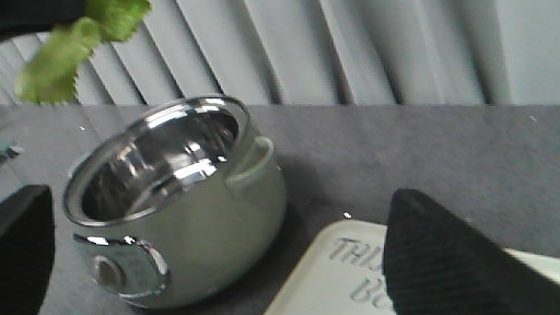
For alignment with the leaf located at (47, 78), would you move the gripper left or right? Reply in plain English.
To center on the leaf located at (47, 78), the arm must translate left.
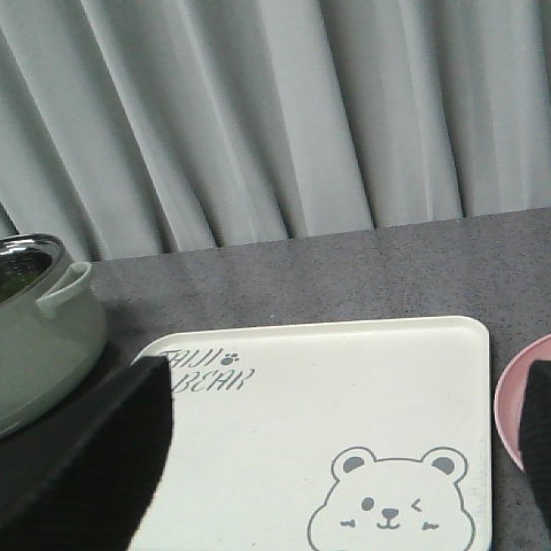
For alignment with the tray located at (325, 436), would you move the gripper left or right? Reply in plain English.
To center on the tray located at (325, 436), the arm must translate left.
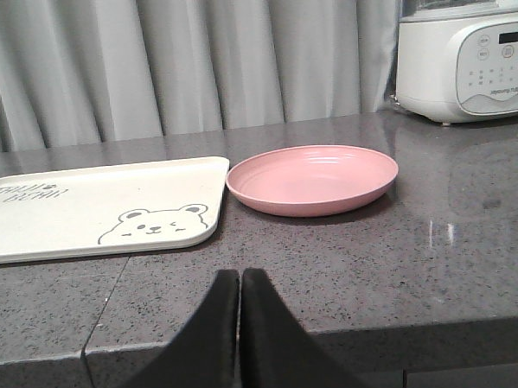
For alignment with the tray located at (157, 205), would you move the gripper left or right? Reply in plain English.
To center on the tray located at (157, 205), the arm must translate left.
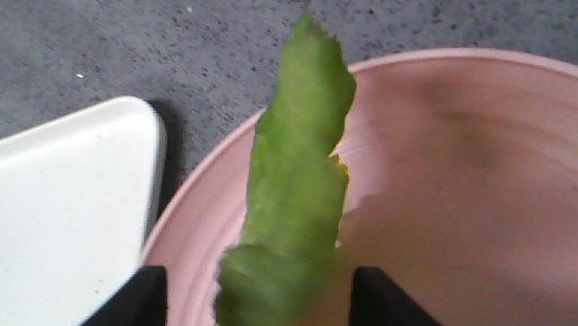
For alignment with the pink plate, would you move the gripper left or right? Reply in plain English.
To center on the pink plate, the arm must translate right.
